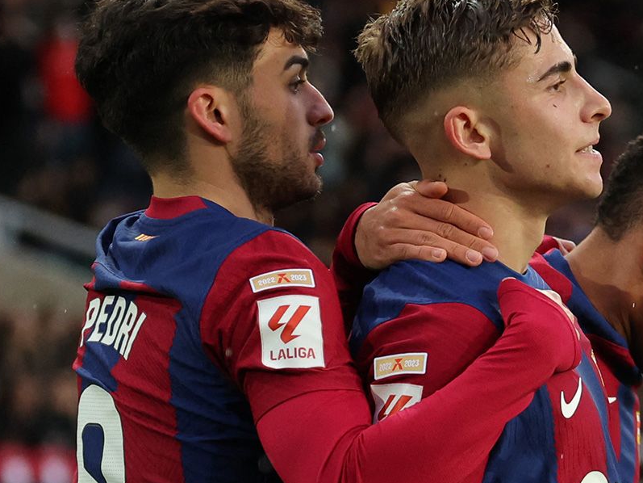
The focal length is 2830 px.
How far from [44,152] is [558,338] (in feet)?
60.5

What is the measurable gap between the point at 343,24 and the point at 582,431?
60.7 feet

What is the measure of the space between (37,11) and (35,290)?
2.52 meters

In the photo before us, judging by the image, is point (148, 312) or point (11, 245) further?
point (11, 245)

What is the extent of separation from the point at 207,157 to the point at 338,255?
1.95ft

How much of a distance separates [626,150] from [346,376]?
5.87 feet

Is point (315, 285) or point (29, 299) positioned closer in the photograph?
point (315, 285)

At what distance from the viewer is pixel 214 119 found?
18.1 ft

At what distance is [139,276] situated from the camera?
547 cm

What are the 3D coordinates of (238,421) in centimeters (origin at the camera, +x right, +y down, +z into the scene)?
(-16, 34, 531)

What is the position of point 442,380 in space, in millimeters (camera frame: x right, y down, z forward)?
(214, 245, 5003)

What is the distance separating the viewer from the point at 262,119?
5532 millimetres

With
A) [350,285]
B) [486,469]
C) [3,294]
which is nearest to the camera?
[486,469]

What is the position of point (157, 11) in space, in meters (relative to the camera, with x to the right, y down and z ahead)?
(-0.32, -0.45, 5.57)

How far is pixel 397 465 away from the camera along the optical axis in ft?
15.3

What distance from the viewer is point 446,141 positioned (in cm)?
545

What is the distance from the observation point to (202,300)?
16.8ft

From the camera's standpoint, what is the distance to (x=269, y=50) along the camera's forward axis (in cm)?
561

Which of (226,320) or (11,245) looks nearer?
(226,320)

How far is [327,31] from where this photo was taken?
23807 millimetres

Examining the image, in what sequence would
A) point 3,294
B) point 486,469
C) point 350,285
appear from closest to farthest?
point 486,469
point 350,285
point 3,294

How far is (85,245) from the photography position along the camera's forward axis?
2228cm

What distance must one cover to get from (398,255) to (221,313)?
0.48 meters
